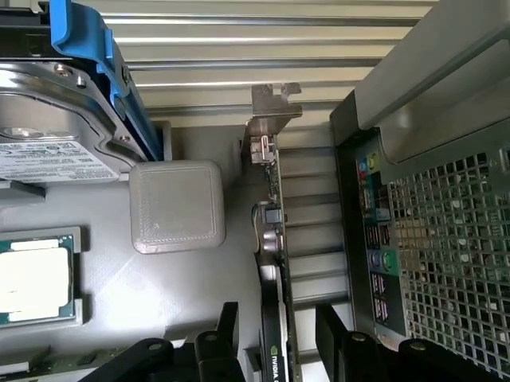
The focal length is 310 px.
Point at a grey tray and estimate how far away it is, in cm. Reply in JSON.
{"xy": [200, 278], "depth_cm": 22.7}
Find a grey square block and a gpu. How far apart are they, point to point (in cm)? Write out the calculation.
Grey square block: at (176, 207), depth ~ 9.3 cm
Gpu: at (275, 319), depth ~ 15.5 cm
Offset in the image plane ~ 6.7 cm
Depth offset = 15.5 - 9.3 = 6.2 cm
Straight-line distance = sqrt(offset in the image plane**2 + depth offset**2) = sqrt(6.7**2 + 6.2**2) = 9.1 cm
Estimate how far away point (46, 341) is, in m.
0.204
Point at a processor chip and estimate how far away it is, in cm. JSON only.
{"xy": [36, 278], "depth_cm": 19.8}
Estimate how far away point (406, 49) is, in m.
0.155
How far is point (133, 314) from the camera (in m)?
0.215
